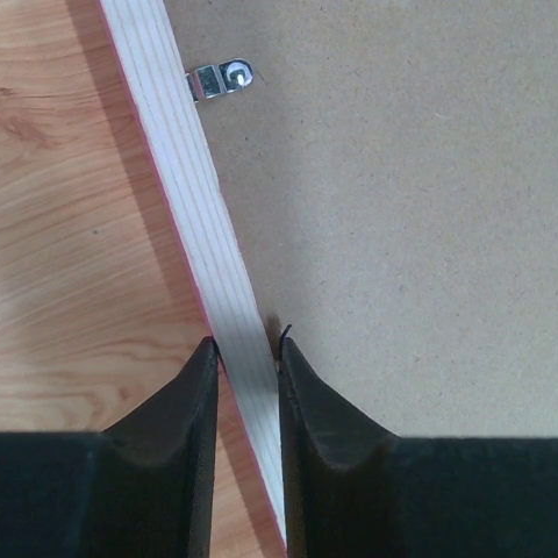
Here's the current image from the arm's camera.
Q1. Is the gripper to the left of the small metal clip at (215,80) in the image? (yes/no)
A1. No.

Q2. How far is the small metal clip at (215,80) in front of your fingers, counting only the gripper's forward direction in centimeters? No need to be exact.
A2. 5

